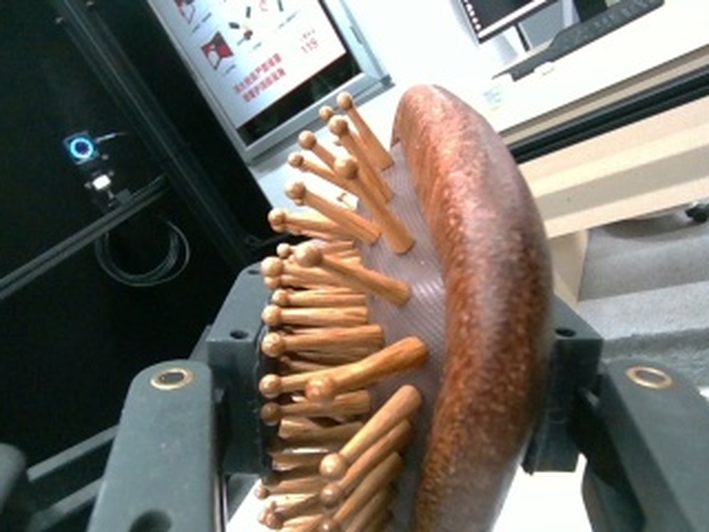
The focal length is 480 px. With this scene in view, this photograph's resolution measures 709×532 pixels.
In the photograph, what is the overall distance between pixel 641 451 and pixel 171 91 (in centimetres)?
149.6

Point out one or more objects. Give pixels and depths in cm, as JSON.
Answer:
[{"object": "hairbrush", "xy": [424, 322], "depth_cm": 7.8}]

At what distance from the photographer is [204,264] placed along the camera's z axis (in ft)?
5.06

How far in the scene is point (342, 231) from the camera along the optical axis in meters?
0.10

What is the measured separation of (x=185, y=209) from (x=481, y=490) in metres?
1.54

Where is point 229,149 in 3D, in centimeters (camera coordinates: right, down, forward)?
(-36.3, -33.7, 138.1)

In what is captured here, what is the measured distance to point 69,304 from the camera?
1257 mm

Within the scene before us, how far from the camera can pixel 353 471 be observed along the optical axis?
0.07m

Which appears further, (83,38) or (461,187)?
(83,38)

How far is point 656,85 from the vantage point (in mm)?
817

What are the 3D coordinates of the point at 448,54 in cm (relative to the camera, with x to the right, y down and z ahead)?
(26.3, -59.3, 135.4)

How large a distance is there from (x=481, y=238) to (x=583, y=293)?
175.0cm

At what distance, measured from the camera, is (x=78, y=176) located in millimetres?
1304

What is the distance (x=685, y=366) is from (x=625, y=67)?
73.6 centimetres

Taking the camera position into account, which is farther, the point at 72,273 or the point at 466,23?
the point at 466,23

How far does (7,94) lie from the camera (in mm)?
1199

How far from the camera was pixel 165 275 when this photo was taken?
1.46 meters

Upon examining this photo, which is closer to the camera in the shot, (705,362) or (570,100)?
(570,100)
